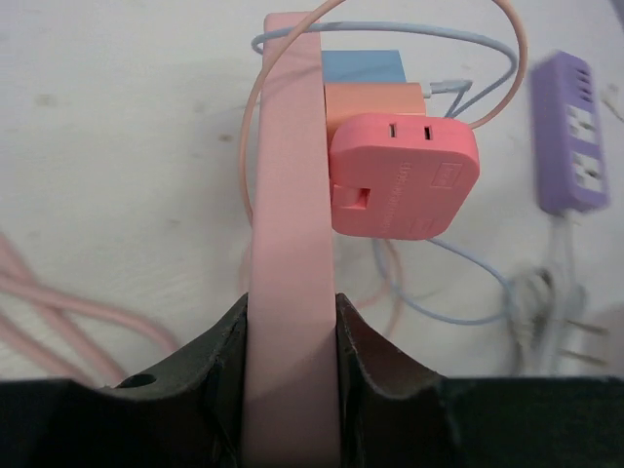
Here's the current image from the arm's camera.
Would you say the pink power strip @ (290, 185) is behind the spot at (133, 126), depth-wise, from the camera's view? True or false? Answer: False.
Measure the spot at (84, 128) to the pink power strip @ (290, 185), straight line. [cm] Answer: 17.5
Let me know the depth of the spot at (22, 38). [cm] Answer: 23.2
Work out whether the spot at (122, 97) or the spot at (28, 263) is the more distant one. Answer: spot at (122, 97)
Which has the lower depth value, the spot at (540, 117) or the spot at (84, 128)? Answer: spot at (84, 128)
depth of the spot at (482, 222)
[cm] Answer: 32.8
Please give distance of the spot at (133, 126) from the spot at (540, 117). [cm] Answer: 36.3
